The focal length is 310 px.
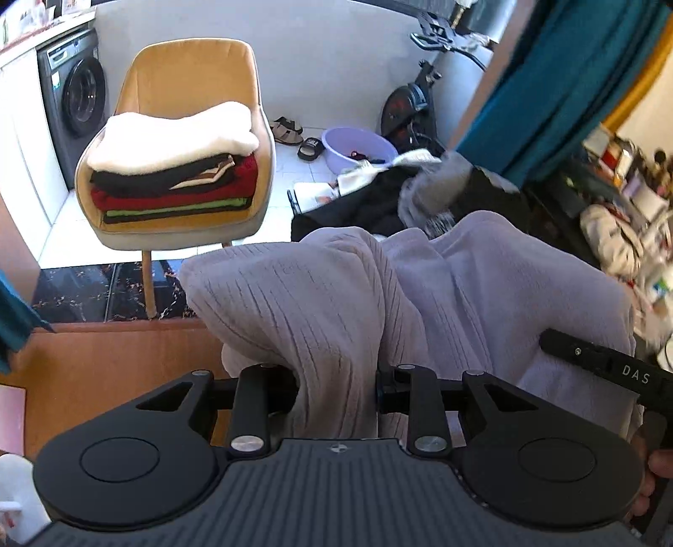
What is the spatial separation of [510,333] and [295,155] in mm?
1770

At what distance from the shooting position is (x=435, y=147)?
1.45m

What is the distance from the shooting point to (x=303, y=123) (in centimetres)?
197.4

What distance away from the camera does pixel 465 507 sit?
4.1cm

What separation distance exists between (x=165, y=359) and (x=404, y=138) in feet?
5.46

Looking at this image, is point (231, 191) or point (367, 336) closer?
point (367, 336)

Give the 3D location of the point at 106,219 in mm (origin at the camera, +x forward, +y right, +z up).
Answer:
(635, -594, 150)

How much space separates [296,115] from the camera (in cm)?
190.9

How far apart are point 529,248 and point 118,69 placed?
218.8cm

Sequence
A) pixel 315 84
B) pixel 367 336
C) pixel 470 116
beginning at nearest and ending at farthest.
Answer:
pixel 367 336
pixel 470 116
pixel 315 84

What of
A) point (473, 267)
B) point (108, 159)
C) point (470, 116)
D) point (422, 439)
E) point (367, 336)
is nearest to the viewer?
point (422, 439)

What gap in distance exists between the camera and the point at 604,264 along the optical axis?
0.58m

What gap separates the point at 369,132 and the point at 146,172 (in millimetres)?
1520

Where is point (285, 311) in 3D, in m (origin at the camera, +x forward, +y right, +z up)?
(0.106, -0.018, -0.011)

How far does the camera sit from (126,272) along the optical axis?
3.432 ft

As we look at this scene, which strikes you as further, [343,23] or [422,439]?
[343,23]

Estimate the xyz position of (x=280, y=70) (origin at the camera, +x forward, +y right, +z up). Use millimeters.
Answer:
(1611, -358, 1291)

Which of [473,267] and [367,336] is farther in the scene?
[473,267]

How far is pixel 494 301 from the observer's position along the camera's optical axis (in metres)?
0.23

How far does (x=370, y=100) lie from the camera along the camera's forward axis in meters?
1.92

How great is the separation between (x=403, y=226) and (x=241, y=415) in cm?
53.1

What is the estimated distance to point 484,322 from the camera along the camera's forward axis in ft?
0.75

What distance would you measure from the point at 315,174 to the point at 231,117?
3.255 ft
